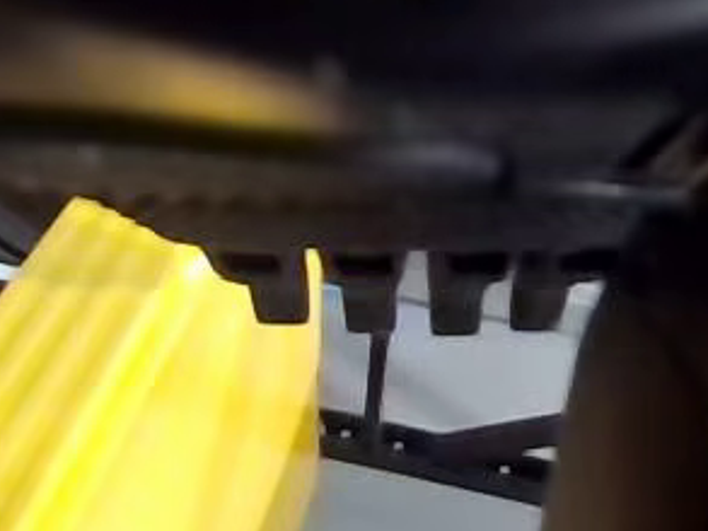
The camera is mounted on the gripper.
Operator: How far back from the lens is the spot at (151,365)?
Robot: 22.7 cm
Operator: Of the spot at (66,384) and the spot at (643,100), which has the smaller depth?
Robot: the spot at (643,100)
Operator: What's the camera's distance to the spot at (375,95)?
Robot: 5.2 cm
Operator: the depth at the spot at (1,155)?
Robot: 6.0 cm
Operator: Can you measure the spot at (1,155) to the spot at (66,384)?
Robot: 16.8 cm
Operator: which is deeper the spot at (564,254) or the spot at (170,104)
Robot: the spot at (564,254)
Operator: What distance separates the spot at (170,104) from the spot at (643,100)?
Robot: 3.3 cm
